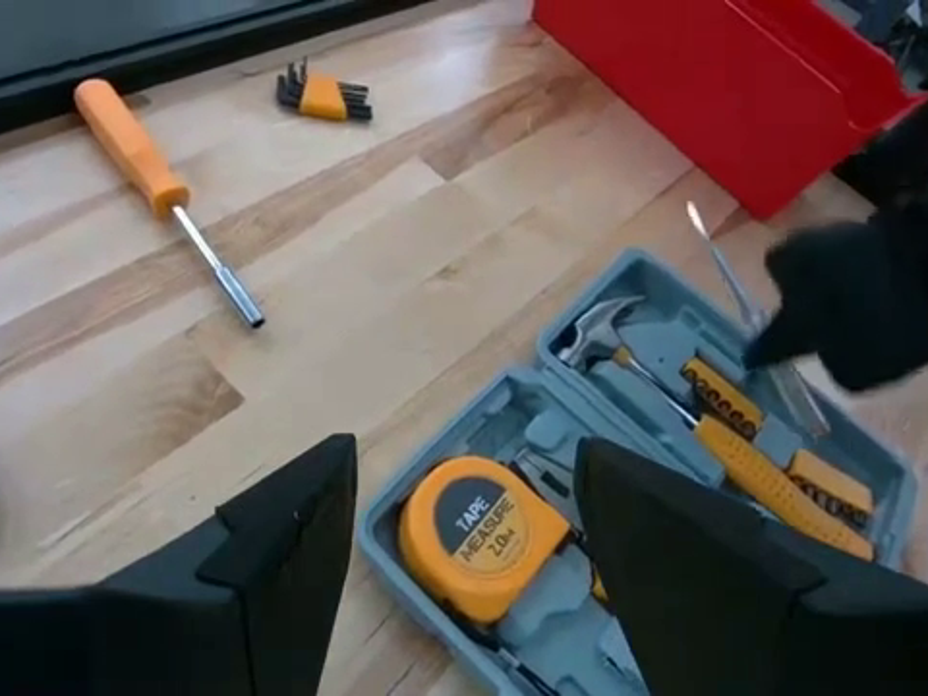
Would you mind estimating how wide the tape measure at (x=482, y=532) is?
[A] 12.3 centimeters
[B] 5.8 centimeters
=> B
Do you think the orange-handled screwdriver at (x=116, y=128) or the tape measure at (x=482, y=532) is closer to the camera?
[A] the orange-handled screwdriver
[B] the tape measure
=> B
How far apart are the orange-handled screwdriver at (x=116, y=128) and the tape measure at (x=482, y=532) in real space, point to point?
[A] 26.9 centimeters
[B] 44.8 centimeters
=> A
